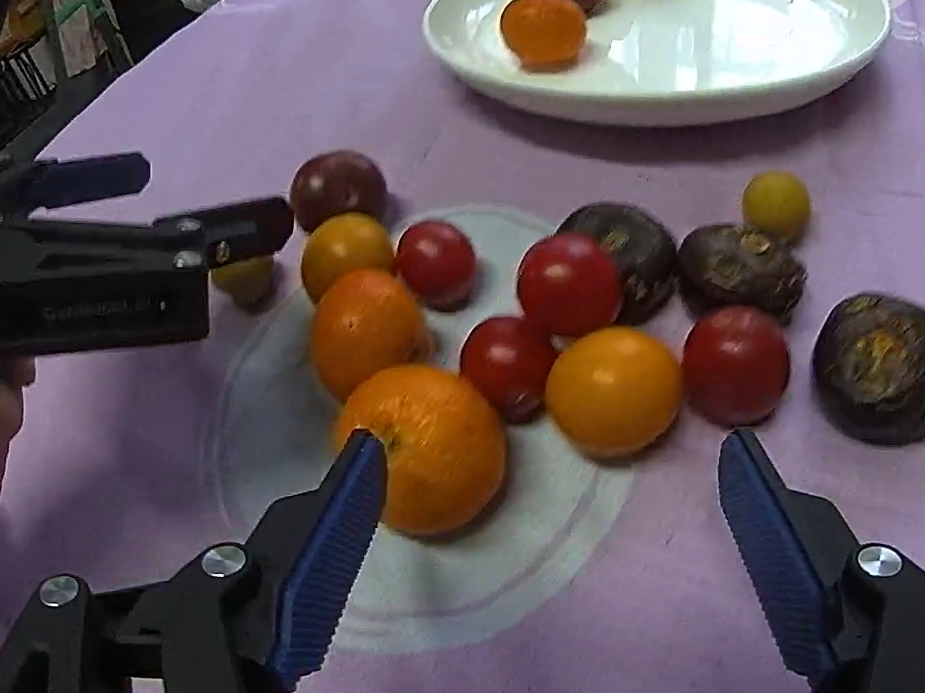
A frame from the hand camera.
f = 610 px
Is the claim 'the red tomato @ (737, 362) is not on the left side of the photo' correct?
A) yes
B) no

A

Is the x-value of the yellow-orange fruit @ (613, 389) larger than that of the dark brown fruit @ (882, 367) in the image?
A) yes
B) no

B

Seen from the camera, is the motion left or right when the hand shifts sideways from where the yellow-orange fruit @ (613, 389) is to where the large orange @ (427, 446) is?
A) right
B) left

B

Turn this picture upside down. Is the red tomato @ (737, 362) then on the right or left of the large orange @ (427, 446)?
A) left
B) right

A

